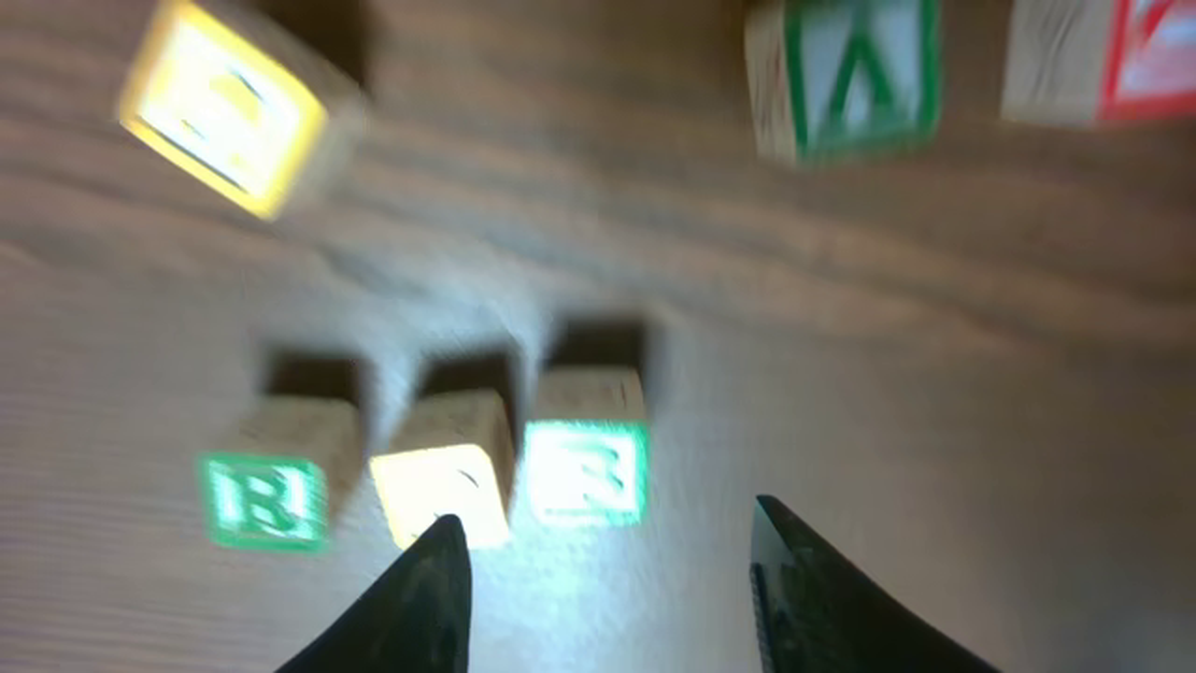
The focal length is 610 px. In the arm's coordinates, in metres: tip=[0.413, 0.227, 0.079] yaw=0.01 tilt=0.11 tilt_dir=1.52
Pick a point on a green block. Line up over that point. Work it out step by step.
Green block: pixel (264, 488)
Going straight down, the gripper lands at: (591, 377)
Gap right in the picture ≈ -0.084 m
Gap up in the picture ≈ -0.024 m
Picture right, in the arm's axes = (cos(yaw), sin(yaw)) = (cos(0.01), sin(0.01)) = (1.000, 0.010)
Picture up, in the arm's axes = (-sin(yaw), cos(yaw)) = (-0.010, 1.000)
Move = gap right × picture right + gap up × picture up = -0.084 × (1.000, 0.010) + (-0.024) × (-0.010, 1.000) = (-0.084, -0.025) m
Target = tip + move = (0.413, 0.227) + (-0.084, -0.025) = (0.329, 0.202) m
Distance to move = √((-0.084)² + (-0.025)²) = 0.088 m
Already lined up (within 0.02 m)? 0.088 ≥ 0.02, so no
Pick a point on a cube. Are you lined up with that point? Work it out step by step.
Cube: pixel (845, 71)
Going straight down, the gripper lands at: (591, 377)
Gap right in the picture ≈ 0.050 m
Gap up in the picture ≈ 0.075 m
Picture right, in the arm's axes = (cos(yaw), sin(yaw)) = (cos(0.01), sin(0.01)) = (1.000, 0.010)
Picture up, in the arm's axes = (-sin(yaw), cos(yaw)) = (-0.010, 1.000)
Move = gap right × picture right + gap up × picture up = 0.050 × (1.000, 0.010) + 0.075 × (-0.010, 1.000) = (0.049, 0.075) m
Target = tip + move = (0.413, 0.227) + (0.049, 0.075) = (0.462, 0.302) m
Distance to move = √(0.049² + 0.075²) = 0.090 m
Lined up (within 0.02 m)? 0.090 ≥ 0.02, so no
